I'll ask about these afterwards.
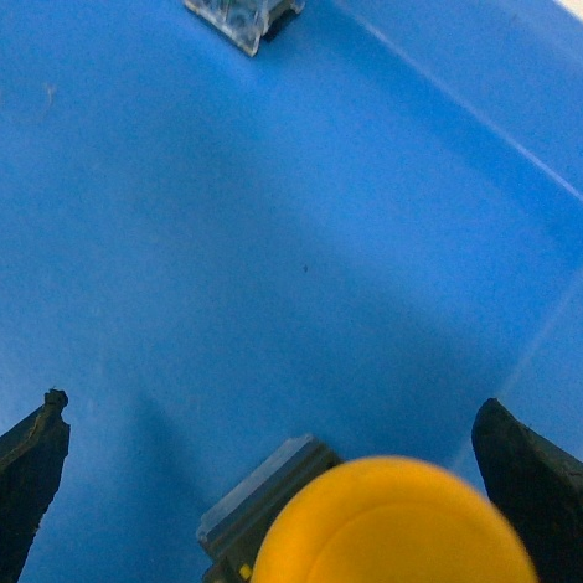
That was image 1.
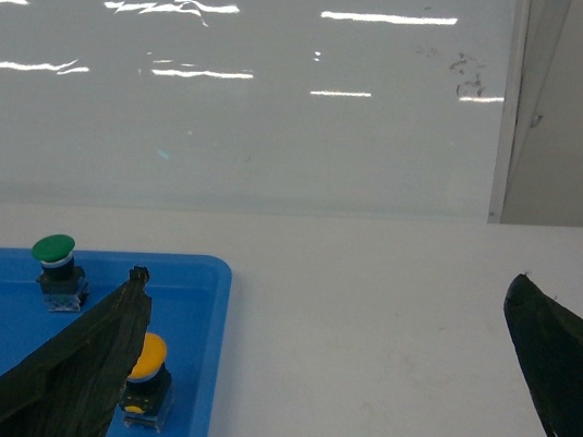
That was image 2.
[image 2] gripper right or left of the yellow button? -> right
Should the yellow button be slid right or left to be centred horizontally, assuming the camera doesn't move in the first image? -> left
